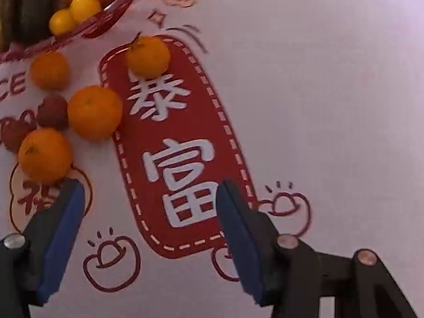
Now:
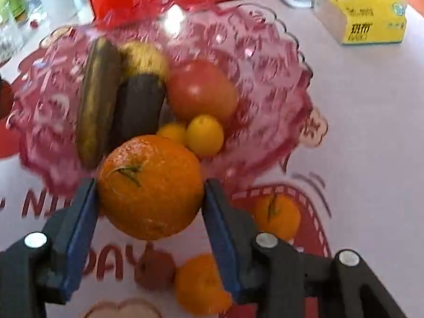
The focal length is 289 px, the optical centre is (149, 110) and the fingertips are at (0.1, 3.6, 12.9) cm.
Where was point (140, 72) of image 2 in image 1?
out of view
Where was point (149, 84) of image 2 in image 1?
out of view
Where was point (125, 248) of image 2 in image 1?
[37, 108]
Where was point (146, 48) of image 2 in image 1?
out of view
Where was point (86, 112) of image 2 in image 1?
out of view
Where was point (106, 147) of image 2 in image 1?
[11, 33]
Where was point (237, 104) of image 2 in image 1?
out of view
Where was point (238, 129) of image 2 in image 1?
[113, 1]
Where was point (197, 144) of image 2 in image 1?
[76, 14]
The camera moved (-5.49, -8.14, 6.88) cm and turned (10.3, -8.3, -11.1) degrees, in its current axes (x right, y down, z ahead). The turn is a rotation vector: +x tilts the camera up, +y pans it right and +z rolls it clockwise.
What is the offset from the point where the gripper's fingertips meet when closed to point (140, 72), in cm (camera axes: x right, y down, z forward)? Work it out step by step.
In image 1: out of view, so can't triangulate
Depth: about 27.4 cm
Right of the camera = (x - centre x) * depth / focal length = (140 - 149) * 27.4 / 289 = -0.9 cm
Down from the camera = (y - centre y) * depth / focal length = (72 - 110) * 27.4 / 289 = -3.6 cm
Offset = (right, down, depth) - fingertips = (-0.9, -3.6, 27.4) - (0.1, 3.6, 12.9) = (-1.0, -7.2, 14.5) cm
Would closing now pinch that exact spot? no
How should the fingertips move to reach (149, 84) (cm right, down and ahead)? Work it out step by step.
In image 1: out of view, so can't triangulate
Depth: about 24.3 cm
Right of the camera = (x - centre x) * depth / focal length = (149 - 149) * 24.3 / 289 = 0.0 cm
Down from the camera = (y - centre y) * depth / focal length = (84 - 110) * 24.3 / 289 = -2.2 cm
Offset = (right, down, depth) - fingertips = (0.0, -2.2, 24.3) - (0.1, 3.6, 12.9) = (-0.1, -5.8, 11.4) cm
Would closing now pinch that exact spot? no
